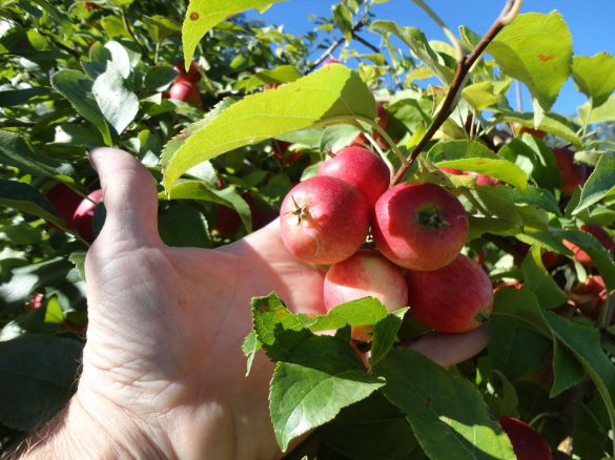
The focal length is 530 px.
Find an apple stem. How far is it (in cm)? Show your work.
Pixel: (381, 153)
Edge pixels: (365, 131), (394, 174)
Span in pixels = √((394 − 365)² + (174 − 131)²) = 52 px
Physical span ≈ 2.5 cm
Distance = focal length × physical span / span in pixels = 530 × 2.5 / 52 = 25.5 cm
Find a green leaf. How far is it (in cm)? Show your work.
Pixel: (277, 117)
Edge pixels: (165, 169), (363, 83)
Span in pixels = √((363 − 165)² + (169 − 83)²) = 216 px
Physical span ≈ 7.8 cm
Distance = focal length × physical span / span in pixels = 530 × 7.8 / 216 = 19.1 cm
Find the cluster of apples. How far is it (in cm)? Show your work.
Pixel: (397, 241)
Edge pixels: (299, 184), (490, 310)
Span in pixels = √((490 − 299)² + (310 − 184)²) = 229 px
Physical span ≈ 10.1 cm
Distance = focal length × physical span / span in pixels = 530 × 10.1 / 229 = 23.4 cm
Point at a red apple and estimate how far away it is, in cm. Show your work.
Pixel: (419, 226)
Edge pixels: (375, 217), (467, 235)
Span in pixels = √((467 − 375)² + (235 − 217)²) = 94 px
Physical span ≈ 3.9 cm
Distance = focal length × physical span / span in pixels = 530 × 3.9 / 94 = 22.0 cm
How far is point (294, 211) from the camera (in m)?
0.232
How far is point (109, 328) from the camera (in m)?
0.231
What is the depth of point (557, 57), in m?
0.205
